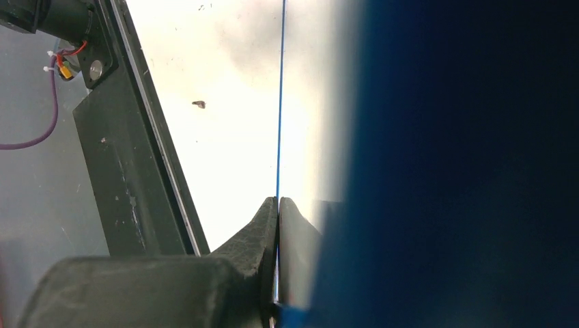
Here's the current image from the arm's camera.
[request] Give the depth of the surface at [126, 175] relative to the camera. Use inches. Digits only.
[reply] 15.7
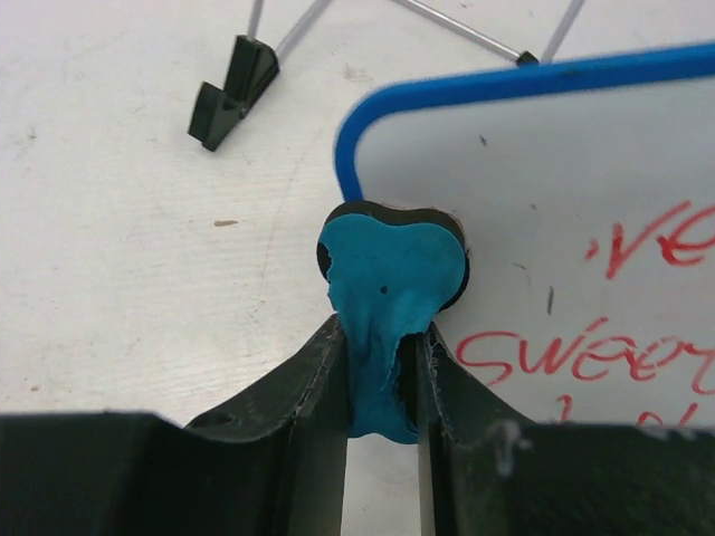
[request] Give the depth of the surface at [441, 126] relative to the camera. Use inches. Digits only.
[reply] 4.6
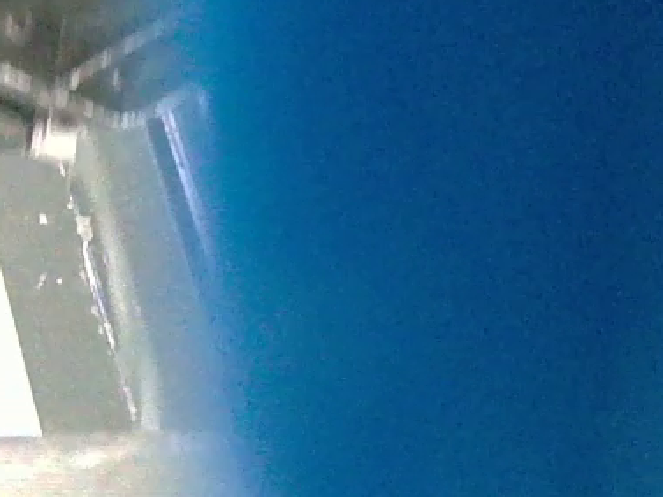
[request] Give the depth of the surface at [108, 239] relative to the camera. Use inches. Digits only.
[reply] 15.9
